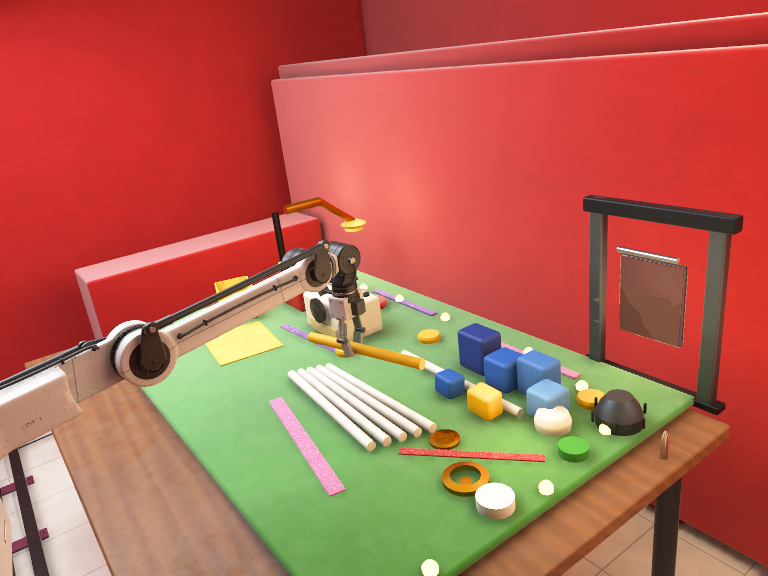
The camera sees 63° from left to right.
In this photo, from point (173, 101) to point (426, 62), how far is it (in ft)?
5.465

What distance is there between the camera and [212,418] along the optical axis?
1729mm

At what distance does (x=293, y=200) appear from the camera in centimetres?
374.0

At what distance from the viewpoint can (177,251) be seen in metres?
3.172

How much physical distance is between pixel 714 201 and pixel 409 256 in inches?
57.89

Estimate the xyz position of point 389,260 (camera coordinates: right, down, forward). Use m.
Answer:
(0.027, -0.136, 3.077)

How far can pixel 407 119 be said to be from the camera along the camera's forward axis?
8.640 ft

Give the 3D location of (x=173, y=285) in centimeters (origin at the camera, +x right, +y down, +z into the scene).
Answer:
(-104.8, -1.2, 309.0)

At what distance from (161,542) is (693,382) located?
1.553 metres

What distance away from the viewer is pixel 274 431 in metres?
1.633

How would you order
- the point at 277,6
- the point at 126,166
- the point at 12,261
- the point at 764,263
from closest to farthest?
the point at 764,263 < the point at 12,261 < the point at 126,166 < the point at 277,6

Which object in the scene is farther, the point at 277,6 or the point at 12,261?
the point at 277,6

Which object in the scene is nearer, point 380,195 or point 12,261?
point 380,195

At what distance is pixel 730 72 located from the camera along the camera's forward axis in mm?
1549

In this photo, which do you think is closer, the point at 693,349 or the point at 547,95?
the point at 693,349

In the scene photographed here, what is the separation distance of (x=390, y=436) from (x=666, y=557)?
0.789 metres

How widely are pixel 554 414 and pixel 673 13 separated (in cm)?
185.4

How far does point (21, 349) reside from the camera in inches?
130.60

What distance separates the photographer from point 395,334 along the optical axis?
6.895ft

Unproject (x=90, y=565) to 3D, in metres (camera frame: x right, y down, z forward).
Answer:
(-1.081, 1.022, 2.285)

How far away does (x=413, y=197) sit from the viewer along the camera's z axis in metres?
2.763

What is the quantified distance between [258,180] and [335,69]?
1069 mm

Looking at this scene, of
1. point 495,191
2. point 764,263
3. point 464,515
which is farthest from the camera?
point 495,191
